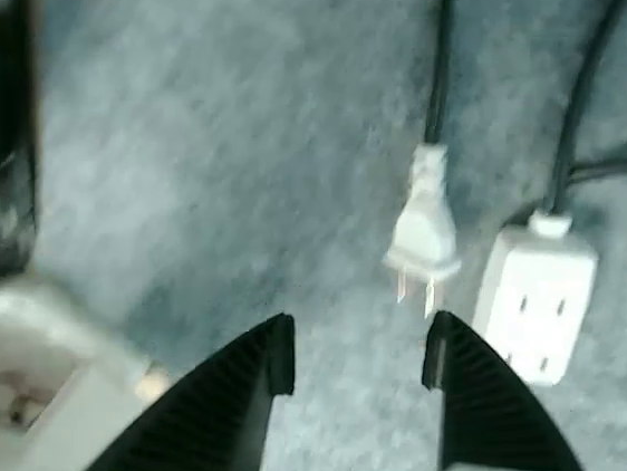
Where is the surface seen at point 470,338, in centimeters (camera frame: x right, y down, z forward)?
(3.5, 2.3, 11.1)

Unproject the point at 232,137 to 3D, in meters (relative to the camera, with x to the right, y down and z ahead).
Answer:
(-0.026, -0.032, 0.165)

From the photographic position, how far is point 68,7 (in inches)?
6.00

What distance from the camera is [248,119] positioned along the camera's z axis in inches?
6.36

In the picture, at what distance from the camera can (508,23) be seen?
14.1 centimetres

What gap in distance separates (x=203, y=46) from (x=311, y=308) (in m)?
0.098

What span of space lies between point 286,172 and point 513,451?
0.112 metres

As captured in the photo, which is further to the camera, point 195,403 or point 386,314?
point 386,314

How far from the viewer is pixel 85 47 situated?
157mm

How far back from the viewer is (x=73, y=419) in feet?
0.626

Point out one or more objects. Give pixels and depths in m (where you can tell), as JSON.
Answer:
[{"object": "black cord", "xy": [423, 230]}, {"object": "white rectangular socket block", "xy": [542, 307], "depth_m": 0.159}, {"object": "grey carpet", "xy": [185, 133], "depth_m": 0.166}]

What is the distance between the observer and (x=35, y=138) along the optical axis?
0.173m

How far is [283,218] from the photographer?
17.6cm

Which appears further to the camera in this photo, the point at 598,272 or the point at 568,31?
the point at 598,272

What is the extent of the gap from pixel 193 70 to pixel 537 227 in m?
0.119

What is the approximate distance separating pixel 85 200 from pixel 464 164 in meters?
0.131

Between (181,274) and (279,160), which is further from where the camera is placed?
(181,274)

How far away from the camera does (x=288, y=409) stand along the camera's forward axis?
8.50 inches
